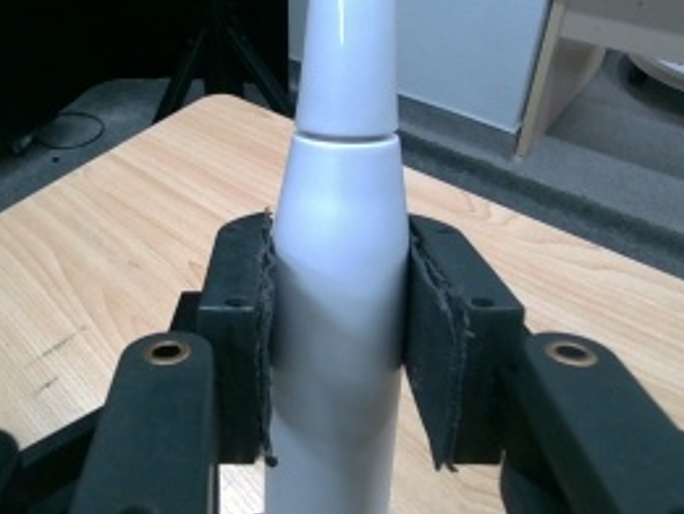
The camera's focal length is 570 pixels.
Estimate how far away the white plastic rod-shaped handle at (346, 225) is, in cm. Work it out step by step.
Actual span ≈ 2.1 cm
Endpoints: (276, 223), (407, 227)
Span in pixels = √((407 − 276)² + (227 − 223)²) = 131 px
Depth = focal length × actual span / span in pixels = 570 × 2.1 / 131 = 9.1 cm
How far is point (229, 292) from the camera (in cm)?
7.7
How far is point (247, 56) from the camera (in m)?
1.416
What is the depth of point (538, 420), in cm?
6.3
